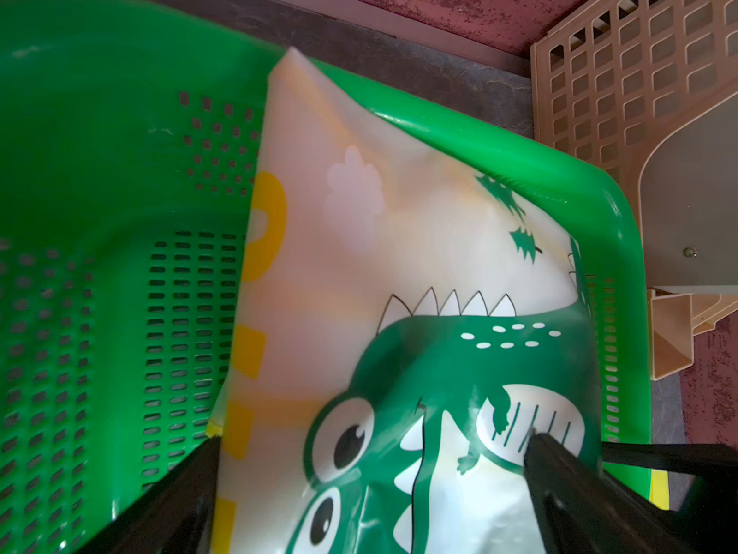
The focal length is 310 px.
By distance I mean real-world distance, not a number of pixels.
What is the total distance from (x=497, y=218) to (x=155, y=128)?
149mm

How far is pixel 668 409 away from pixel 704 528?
0.409 meters

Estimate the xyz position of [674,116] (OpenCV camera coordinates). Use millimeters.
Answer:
(236, -116, 231)

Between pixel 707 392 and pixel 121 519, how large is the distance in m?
0.775

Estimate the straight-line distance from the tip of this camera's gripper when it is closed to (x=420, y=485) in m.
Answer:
0.055

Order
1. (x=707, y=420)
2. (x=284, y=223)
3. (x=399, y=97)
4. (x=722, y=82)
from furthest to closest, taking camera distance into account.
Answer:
1. (x=707, y=420)
2. (x=722, y=82)
3. (x=399, y=97)
4. (x=284, y=223)

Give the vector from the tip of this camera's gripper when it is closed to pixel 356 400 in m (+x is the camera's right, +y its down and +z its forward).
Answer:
(-0.007, -0.014, 0.000)

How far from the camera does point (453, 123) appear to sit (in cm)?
14.6

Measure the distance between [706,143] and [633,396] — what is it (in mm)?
185

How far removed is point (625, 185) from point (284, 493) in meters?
0.328

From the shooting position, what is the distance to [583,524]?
7.0 centimetres

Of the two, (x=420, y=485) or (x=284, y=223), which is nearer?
(x=284, y=223)

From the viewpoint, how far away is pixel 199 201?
17.4cm

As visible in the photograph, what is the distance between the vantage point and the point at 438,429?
135 mm

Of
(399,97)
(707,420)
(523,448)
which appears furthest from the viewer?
(707,420)

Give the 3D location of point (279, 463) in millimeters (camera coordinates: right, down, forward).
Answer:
(-23, 45, 82)

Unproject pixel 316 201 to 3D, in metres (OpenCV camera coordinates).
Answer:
(-0.016, -0.022, 0.094)

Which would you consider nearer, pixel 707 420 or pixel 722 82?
pixel 722 82

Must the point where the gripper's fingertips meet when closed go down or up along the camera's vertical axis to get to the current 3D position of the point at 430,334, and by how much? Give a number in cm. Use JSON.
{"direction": "up", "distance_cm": 2.8}

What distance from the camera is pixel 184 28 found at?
0.098m

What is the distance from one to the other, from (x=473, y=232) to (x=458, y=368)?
5.7 centimetres

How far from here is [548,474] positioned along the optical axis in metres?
0.083

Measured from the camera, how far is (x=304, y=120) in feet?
0.313

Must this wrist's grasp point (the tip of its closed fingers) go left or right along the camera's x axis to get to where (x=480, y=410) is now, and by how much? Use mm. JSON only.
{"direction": "right", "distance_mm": 51}

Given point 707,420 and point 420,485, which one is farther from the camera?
point 707,420

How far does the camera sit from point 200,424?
7.16 inches

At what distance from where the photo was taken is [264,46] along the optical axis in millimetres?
108
